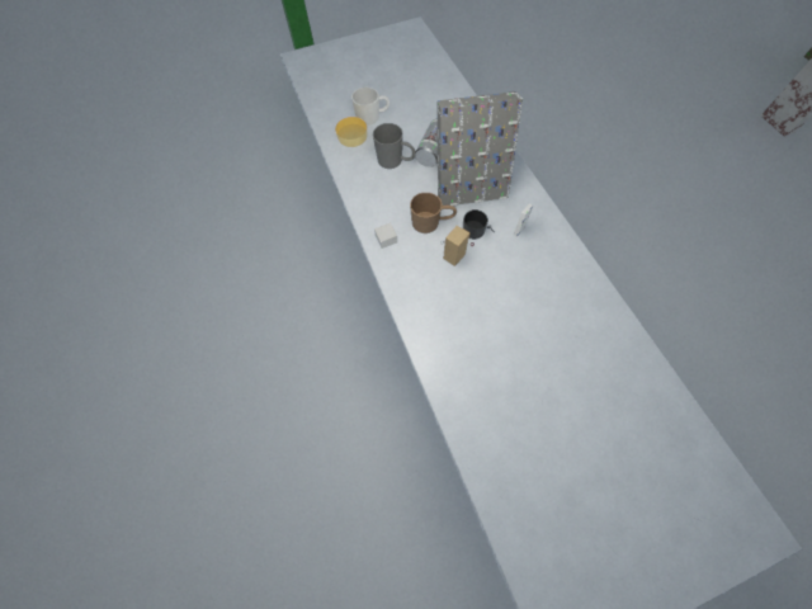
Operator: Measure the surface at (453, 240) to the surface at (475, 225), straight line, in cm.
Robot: 15.4
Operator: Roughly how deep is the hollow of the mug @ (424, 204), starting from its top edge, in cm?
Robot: 6.9
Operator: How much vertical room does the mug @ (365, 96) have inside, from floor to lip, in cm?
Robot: 6.3
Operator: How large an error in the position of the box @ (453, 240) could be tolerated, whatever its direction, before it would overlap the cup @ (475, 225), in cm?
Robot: 4.2
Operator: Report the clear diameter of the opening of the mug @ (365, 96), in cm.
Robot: 7.1
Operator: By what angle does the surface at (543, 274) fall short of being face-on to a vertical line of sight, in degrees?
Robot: 0
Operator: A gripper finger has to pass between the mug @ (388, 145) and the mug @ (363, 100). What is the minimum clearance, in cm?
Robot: 10.7
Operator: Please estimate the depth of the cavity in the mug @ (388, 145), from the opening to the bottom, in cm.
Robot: 8.5
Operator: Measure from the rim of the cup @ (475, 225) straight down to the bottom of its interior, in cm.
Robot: 4.1
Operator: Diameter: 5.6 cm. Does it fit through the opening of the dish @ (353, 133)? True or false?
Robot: true
